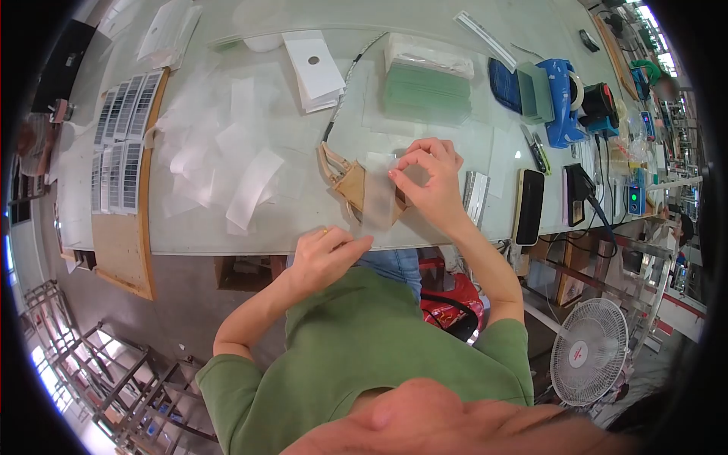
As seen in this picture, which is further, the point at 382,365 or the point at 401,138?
the point at 401,138

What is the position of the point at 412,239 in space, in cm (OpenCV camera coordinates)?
(8.5, 2.9, 38.7)

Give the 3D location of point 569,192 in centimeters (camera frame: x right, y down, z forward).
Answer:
(51.6, -7.3, 40.0)

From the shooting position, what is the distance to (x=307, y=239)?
309mm

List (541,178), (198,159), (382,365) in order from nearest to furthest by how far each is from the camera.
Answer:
(382,365), (198,159), (541,178)

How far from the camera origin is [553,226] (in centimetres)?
42.9

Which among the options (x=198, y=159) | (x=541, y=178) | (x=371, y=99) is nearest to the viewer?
(x=198, y=159)

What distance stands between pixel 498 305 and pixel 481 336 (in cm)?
6.9

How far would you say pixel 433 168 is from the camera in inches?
11.17

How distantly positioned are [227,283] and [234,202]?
705 mm

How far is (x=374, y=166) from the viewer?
12.71 inches

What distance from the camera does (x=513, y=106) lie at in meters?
0.363

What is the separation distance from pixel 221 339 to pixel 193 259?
1.009 meters

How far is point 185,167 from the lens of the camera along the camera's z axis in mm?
276

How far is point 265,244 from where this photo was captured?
0.364 metres

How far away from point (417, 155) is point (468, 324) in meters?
0.868

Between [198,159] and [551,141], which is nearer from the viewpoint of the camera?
[198,159]

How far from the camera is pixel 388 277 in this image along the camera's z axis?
1.640ft

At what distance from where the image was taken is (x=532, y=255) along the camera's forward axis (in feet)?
3.655

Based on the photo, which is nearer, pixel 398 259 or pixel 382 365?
pixel 382 365

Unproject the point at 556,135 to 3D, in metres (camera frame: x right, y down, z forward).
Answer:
(0.449, -0.201, 0.364)

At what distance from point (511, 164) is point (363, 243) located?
342 mm

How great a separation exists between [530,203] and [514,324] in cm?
26.5
